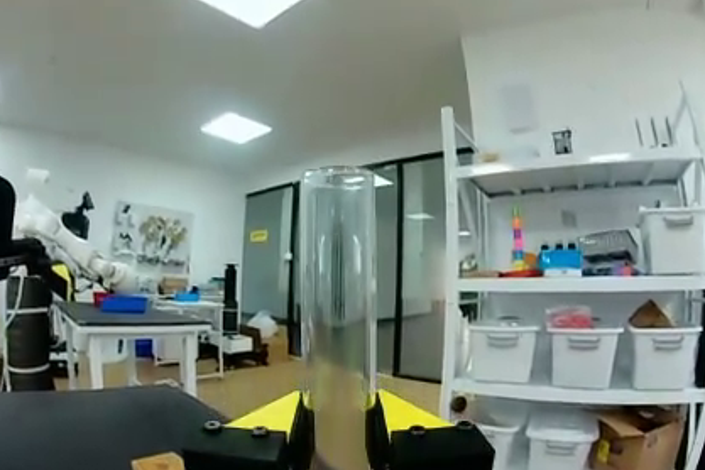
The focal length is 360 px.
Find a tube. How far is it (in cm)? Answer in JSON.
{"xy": [337, 193], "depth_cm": 9.9}
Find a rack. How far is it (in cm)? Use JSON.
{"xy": [484, 191], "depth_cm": 173.8}
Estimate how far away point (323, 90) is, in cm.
303.4
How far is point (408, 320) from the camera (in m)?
3.566
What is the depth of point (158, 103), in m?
3.233
